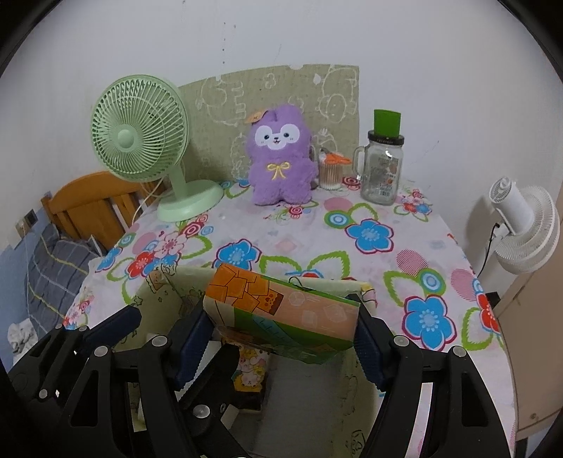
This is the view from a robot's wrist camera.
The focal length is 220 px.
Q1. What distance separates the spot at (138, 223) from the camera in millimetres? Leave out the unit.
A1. 465

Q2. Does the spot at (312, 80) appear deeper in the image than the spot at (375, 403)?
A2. yes

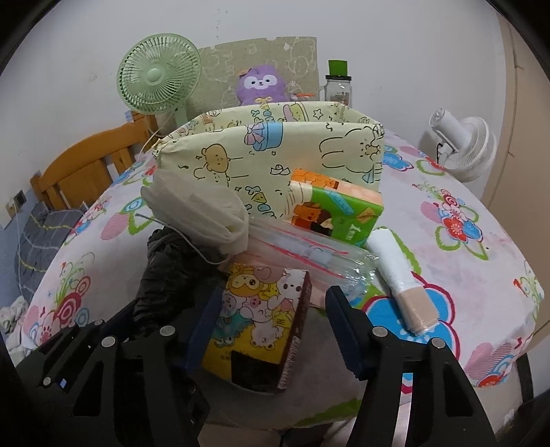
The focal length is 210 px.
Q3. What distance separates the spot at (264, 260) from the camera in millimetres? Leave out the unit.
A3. 140

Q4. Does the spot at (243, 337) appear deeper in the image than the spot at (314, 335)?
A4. no

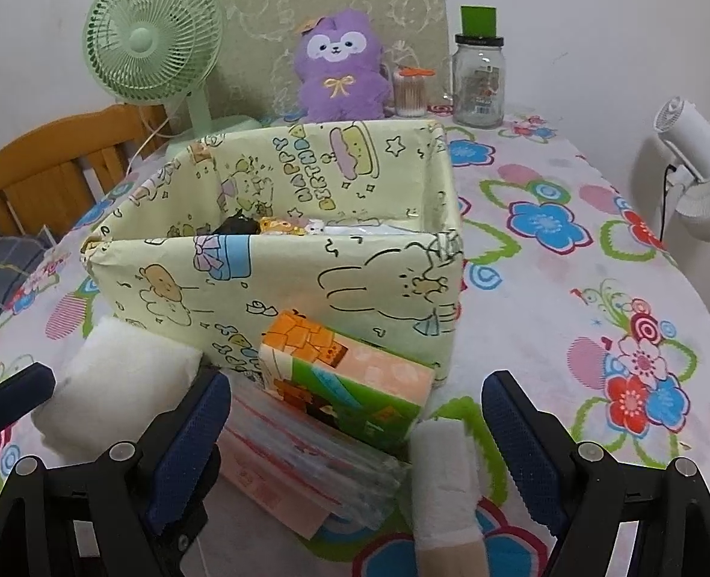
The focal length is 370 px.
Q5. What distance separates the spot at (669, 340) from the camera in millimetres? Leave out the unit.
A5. 193

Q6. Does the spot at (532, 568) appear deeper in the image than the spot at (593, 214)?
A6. no

